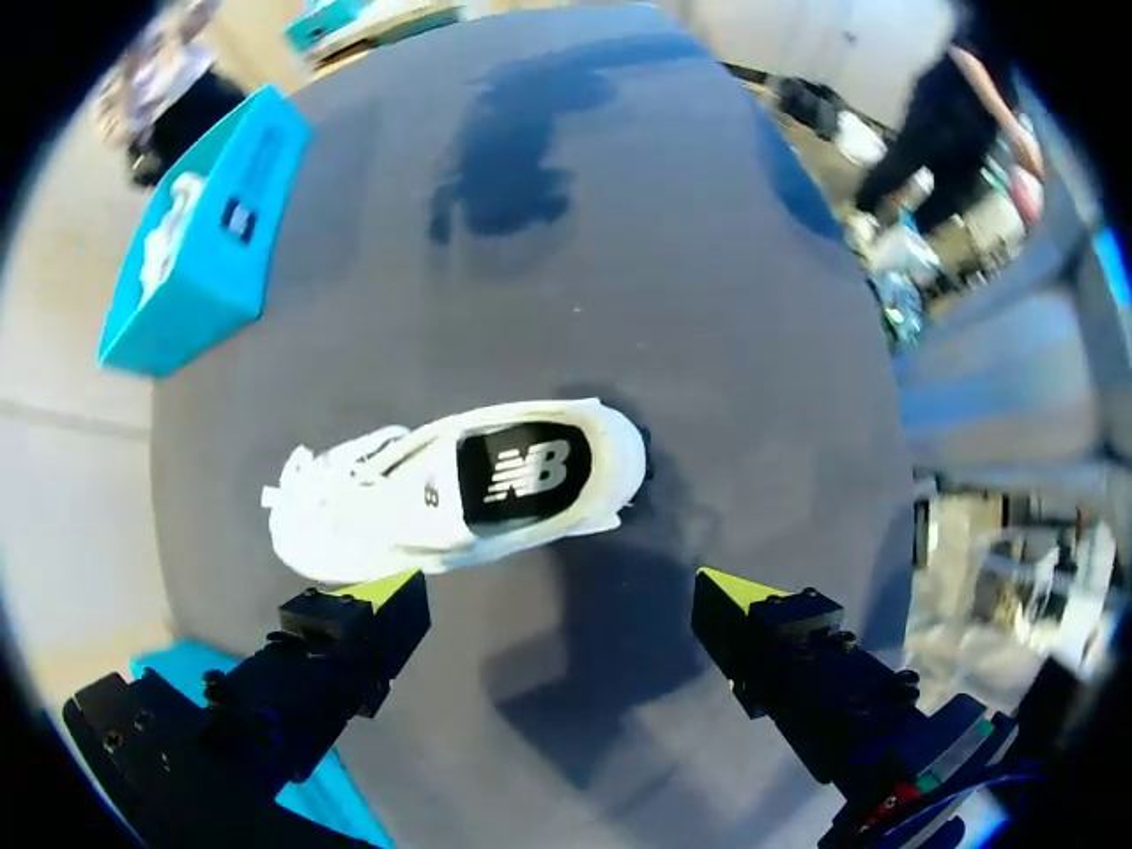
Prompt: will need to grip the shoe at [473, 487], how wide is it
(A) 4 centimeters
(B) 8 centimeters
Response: B

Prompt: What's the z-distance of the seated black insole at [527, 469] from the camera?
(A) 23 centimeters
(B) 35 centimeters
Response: A

